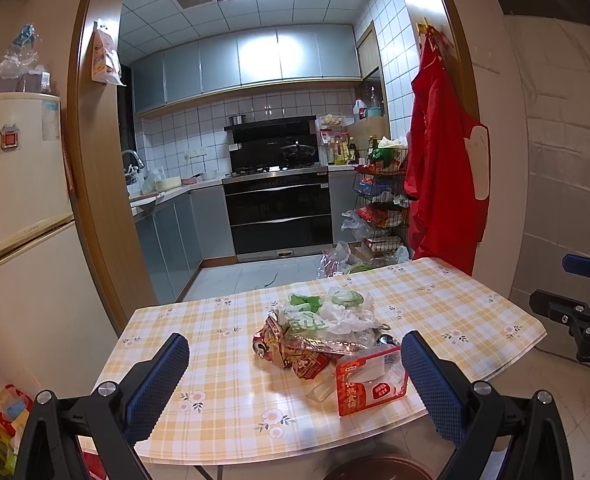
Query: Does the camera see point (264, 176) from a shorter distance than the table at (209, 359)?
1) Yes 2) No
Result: 2
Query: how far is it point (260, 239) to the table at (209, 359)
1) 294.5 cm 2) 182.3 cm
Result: 2
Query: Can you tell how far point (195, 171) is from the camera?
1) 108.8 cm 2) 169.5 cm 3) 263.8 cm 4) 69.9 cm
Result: 3
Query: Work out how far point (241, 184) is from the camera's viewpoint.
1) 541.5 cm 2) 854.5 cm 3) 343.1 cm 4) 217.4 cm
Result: 4
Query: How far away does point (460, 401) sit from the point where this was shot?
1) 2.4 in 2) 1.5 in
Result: 1
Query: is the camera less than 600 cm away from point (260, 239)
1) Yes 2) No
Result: 1
